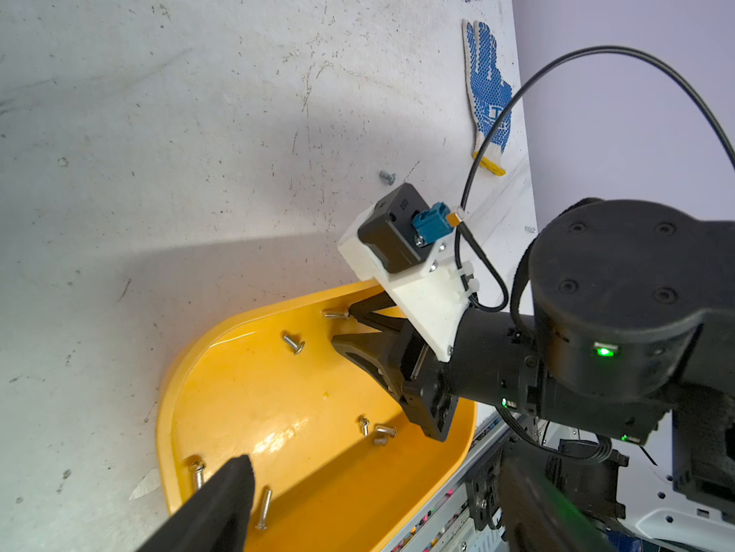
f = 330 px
### how far ahead along the gripper direction is the screw at (267, 491)
Answer in m. Leave out the unit.
0.086

### I'm the arm. In my wrist camera, how far is the screw at (267, 491) above or below where I'm pointing (m)?
down 0.136

### Is the screw at (267, 491) to your left, gripper-wise?
Yes

